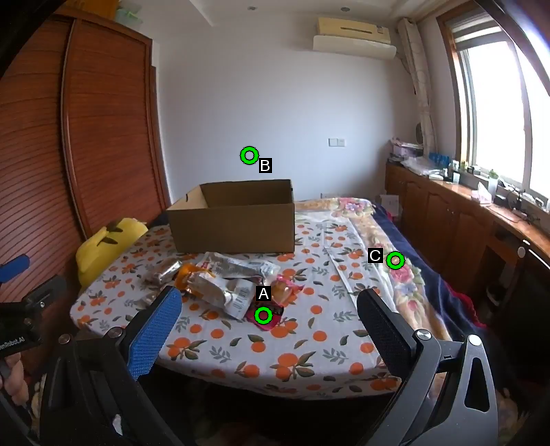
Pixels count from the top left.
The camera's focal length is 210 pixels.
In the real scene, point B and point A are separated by 203.6 cm, point to point.
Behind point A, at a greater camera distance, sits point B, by 181.6 cm.
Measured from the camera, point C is 81.6 cm away.
